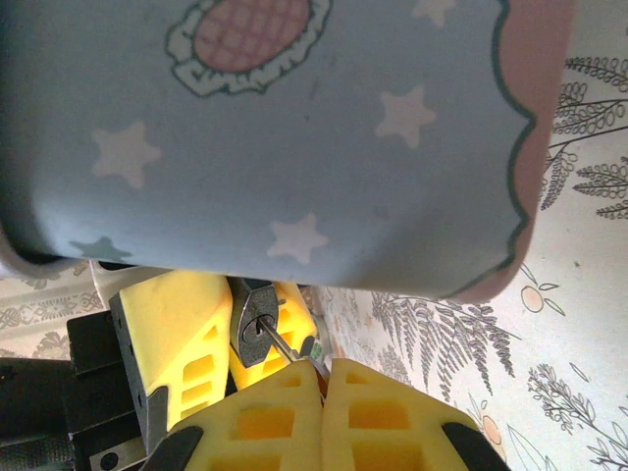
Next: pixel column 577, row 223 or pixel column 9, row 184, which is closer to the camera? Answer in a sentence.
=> Pixel column 9, row 184 is closer.
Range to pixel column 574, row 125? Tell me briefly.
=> Looks like 85 mm.
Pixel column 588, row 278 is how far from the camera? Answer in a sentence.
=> It's roughly 90 mm from the lens.
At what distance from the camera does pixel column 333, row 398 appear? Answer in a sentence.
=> Its depth is about 71 mm.
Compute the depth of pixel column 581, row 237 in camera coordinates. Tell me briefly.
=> 89 mm from the camera.
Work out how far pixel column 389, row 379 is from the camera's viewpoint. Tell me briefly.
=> Maybe 79 mm.
